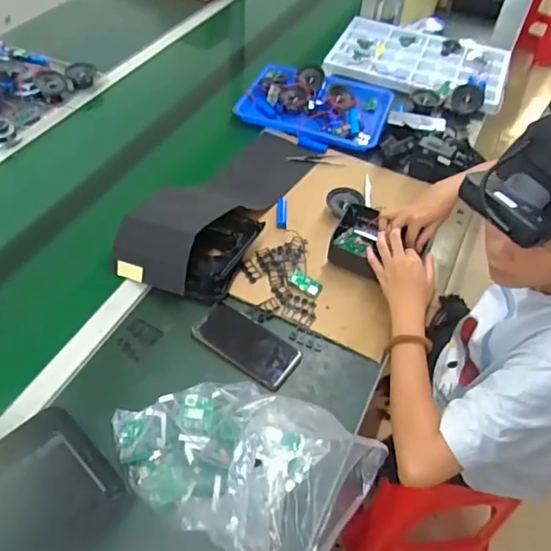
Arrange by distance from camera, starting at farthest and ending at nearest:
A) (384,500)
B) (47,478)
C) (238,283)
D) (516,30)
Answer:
(516,30) → (384,500) → (238,283) → (47,478)

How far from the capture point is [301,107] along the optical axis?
1.212 meters

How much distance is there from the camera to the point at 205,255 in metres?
0.898

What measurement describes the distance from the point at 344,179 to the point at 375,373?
461 millimetres

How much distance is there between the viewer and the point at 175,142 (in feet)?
4.309

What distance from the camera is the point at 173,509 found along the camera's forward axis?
60.9cm

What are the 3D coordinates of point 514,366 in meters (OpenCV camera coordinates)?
(0.305, 0.117, 0.658)

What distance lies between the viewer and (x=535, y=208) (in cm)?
53.4

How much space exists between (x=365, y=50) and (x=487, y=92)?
36.0 centimetres

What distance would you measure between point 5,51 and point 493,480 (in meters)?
1.426

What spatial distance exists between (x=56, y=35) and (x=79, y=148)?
1.412 feet

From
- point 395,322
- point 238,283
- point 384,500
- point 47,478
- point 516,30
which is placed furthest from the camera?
point 516,30

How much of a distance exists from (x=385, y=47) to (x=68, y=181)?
95.2 cm

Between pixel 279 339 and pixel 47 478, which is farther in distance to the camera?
pixel 279 339

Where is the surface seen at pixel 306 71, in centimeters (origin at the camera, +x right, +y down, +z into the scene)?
(7.8, -50.7, 128.0)

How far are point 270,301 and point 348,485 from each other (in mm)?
360

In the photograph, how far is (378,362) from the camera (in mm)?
798

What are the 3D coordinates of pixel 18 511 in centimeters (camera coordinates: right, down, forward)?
(-30.8, 28.4, 61.8)

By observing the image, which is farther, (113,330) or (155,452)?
(113,330)

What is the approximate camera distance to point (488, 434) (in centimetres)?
64.6

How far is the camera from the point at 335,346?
812 millimetres

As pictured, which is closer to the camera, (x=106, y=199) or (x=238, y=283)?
(x=238, y=283)

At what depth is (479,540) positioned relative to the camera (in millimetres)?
1215
